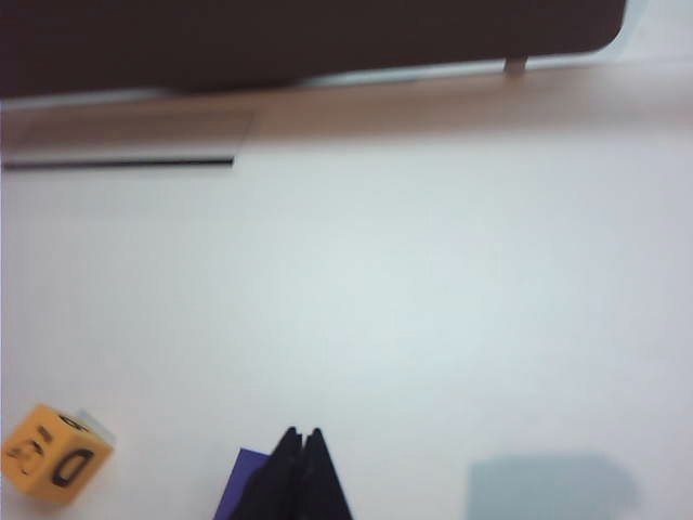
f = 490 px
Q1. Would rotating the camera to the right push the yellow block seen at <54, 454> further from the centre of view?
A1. yes

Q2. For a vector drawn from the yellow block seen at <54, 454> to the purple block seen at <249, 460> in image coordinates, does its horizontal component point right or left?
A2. right

